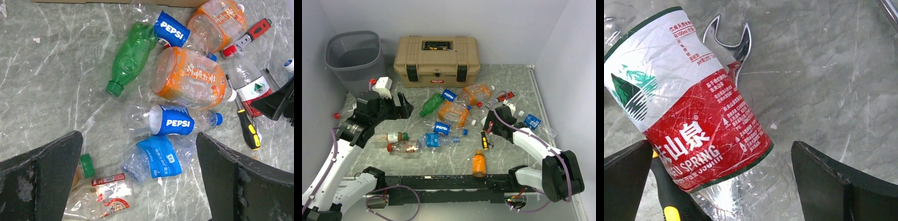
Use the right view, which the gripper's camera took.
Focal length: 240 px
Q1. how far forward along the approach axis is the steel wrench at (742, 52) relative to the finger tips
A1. About 2.1 inches along the axis.

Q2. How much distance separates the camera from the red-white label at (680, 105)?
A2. I'd say 4.3 inches.

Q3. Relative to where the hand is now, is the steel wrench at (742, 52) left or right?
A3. Right for the steel wrench at (742, 52).

